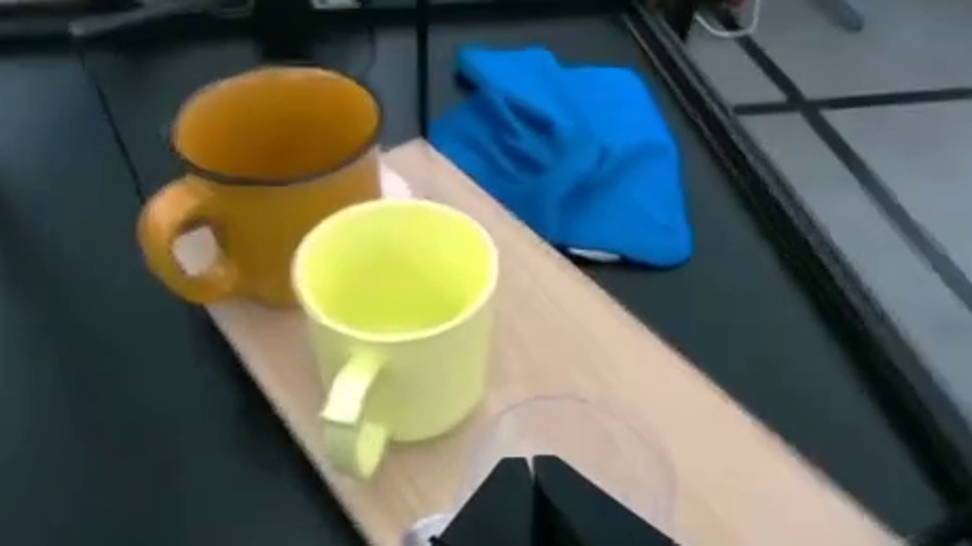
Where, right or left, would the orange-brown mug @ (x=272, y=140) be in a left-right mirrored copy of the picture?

right

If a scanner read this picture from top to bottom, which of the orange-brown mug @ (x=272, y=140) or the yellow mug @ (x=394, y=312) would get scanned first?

the orange-brown mug

